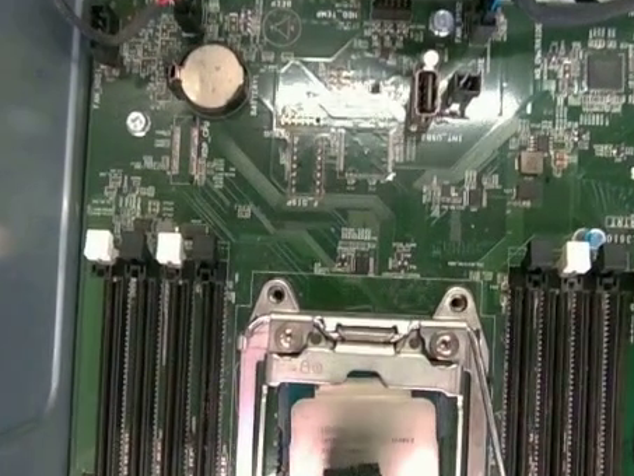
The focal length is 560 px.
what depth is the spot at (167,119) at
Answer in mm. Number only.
178

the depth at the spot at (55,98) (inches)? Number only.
6.4

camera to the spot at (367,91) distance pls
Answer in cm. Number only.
17.7

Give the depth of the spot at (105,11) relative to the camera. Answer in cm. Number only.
17.0

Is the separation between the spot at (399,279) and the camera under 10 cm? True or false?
false

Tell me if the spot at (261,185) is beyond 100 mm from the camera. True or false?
true

